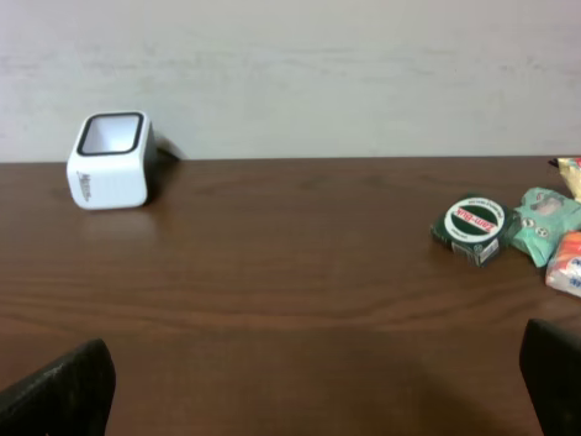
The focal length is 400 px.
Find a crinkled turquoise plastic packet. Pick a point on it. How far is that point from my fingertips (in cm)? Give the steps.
Where the fingertips would meet: at (305, 367), depth ≈ 9.5 cm
Crinkled turquoise plastic packet: at (554, 215), depth ≈ 40.8 cm
Forward = object depth - fingertip depth = 40.8 - 9.5 = 31.3 cm
Right of the fingertips ≈ 25.5 cm
Down from the fingertips ≈ -4.0 cm
Distance = √(forward² + right² + down²) = √(31.3² + 25.5² + (-4.0)²) = 40.6 cm
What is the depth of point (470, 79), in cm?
54.2
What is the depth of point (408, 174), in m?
0.55
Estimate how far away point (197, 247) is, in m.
0.42
